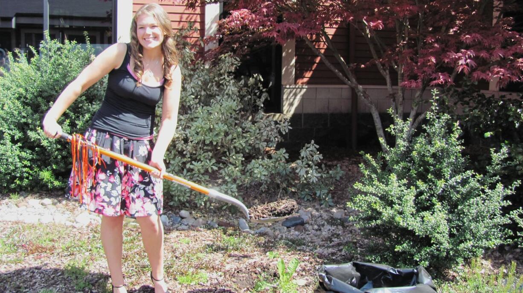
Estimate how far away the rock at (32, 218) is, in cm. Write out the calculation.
Endpoints: (22, 218), (38, 219)
Real span ≈ 15.0 cm
Span in pixels = √((38 − 22)² + (219 − 218)²) = 16 px
Focal length ≈ 470 px
Distance = focal length × real span ÷ span in pixels = 470 × 15.0 ÷ 16 = 440.6 cm
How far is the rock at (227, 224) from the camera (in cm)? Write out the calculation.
Endpoints: (217, 223), (235, 225)
Real span ≈ 16.9 cm
Span in pixels = √((235 − 217)² + (225 − 223)²) = 18 px
Distance = focal length × real span ÷ span in pixels = 470 × 16.9 ÷ 18 = 441.3 cm
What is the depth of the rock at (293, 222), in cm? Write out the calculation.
Endpoints: (281, 224), (304, 219)
Real span ≈ 22.5 cm
Span in pixels = √((304 − 281)² + (224 − 219)²) = 24 px
Distance = focal length × real span ÷ span in pixels = 470 × 22.5 ÷ 24 = 440.6 cm
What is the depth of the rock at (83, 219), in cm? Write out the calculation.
Endpoints: (74, 219), (90, 219)
Real span ≈ 14.7 cm
Span in pixels = 90 − 74 = 16 px
Distance = focal length × real span ÷ span in pixels = 470 × 14.7 ÷ 16 = 431.8 cm
